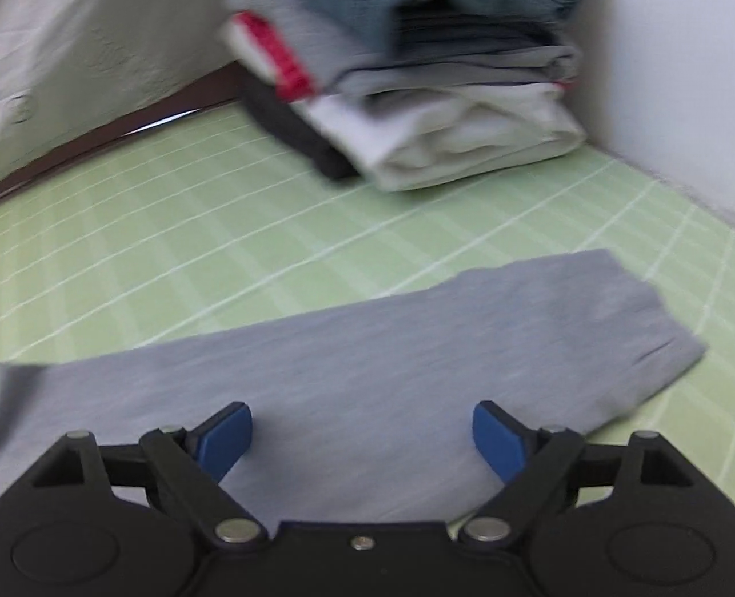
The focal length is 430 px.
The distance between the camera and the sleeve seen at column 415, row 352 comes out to 186 mm.
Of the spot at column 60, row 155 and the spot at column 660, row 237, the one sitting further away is the spot at column 60, row 155.
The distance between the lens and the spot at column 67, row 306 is 211 mm.
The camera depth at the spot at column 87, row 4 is 259 mm.
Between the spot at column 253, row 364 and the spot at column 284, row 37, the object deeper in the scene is the spot at column 284, row 37.
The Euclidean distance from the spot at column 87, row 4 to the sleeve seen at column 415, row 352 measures 414 mm.
